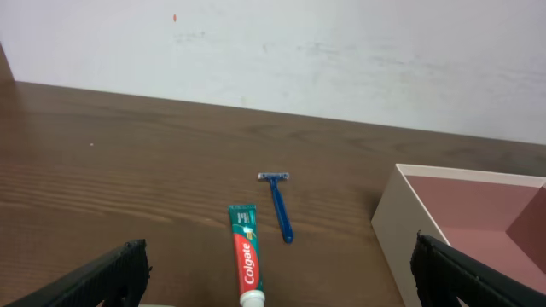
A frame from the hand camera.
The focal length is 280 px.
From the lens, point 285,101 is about 0.608 m away.
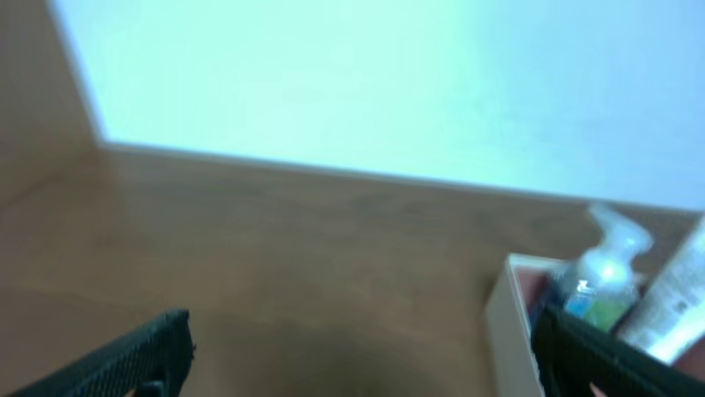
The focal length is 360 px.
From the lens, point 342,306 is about 0.419 m away.
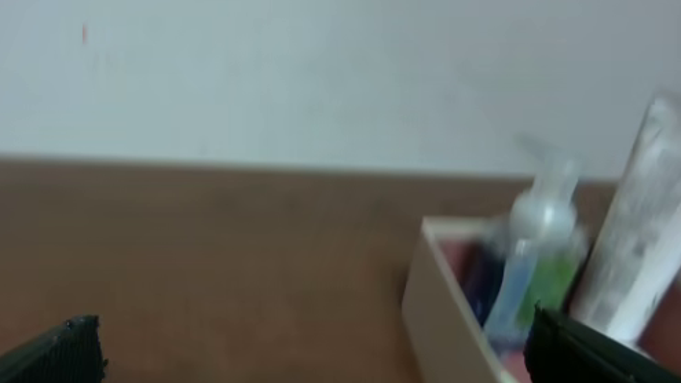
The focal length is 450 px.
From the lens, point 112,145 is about 0.575 m away.
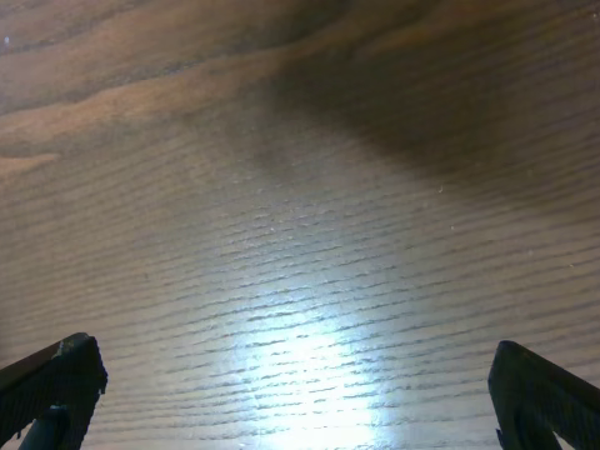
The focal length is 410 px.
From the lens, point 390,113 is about 0.154 m away.
